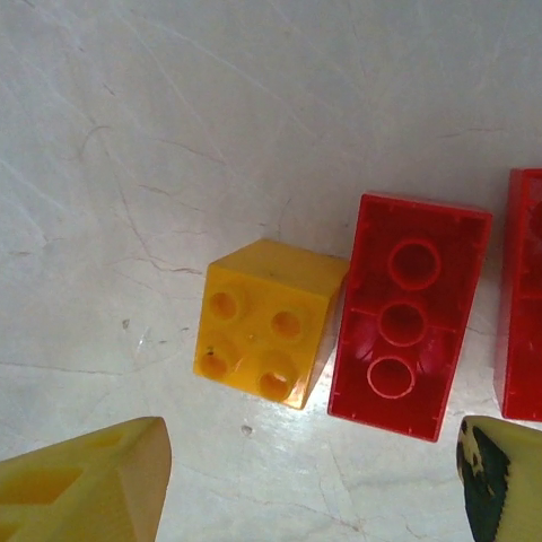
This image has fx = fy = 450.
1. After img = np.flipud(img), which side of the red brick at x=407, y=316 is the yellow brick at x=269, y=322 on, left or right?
left
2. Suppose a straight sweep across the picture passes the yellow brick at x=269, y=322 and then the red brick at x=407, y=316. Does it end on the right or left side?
right
